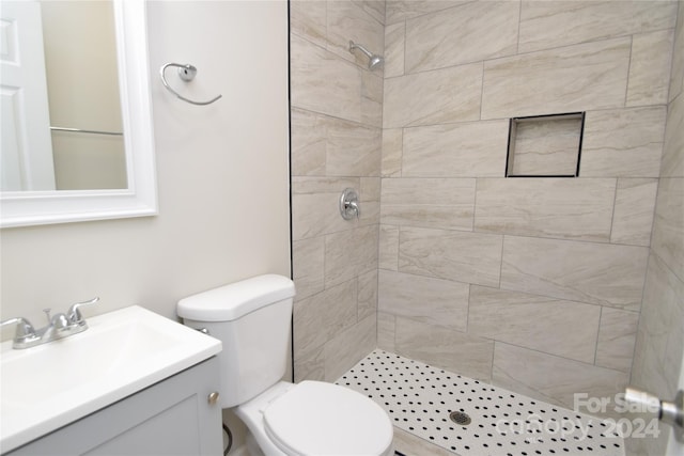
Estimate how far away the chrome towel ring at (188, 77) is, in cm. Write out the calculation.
Edges: (166, 63), (207, 105)
Physical size: about 19.9 cm
Size in pixels = sqrt((207 - 166)^2 + (105 - 63)^2) = 59 px
Focal length: about 350 px
Depth = focal length * physical size / size in pixels = 350 * 19.9 / 59 = 118.1 cm
